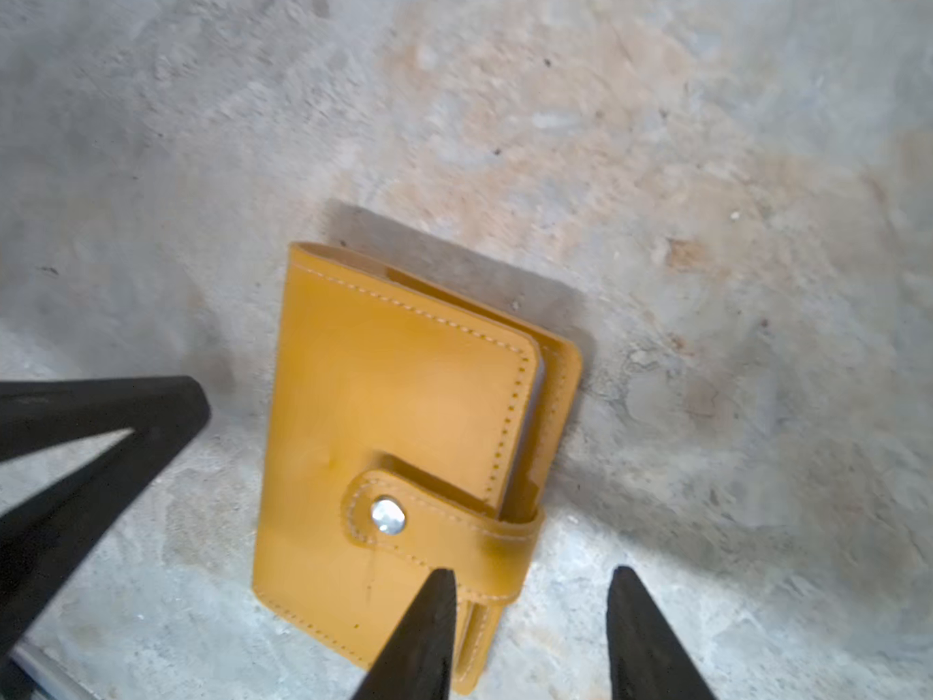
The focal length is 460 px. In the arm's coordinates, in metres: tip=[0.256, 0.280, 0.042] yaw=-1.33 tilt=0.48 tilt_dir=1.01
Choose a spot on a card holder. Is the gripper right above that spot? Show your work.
Card holder: pixel (421, 388)
Spot straight below the gripper: (568, 511)
Offset right in the picture ≈ -0.032 m
Offset up in the picture ≈ 0.035 m
Picture right, in the arm's axes = (cos(yaw), sin(yaw)) = (cos(-1.33), sin(-1.33)) = (0.238, -0.971)
Picture up, in the arm's axes = (-sin(yaw), cos(yaw)) = (0.971, 0.238)
Move = offset right × picture right + offset up × picture up = -0.032 × (0.238, -0.971) + 0.035 × (0.971, 0.238) = (0.026, 0.039) m
Goal = tip + move = (0.256, 0.280) + (0.026, 0.039) = (0.282, 0.319) m
Length of the move = √(0.026² + 0.039²) = 0.047 m
Lined up (within 0.02 m)? 0.047 ≥ 0.02, so no
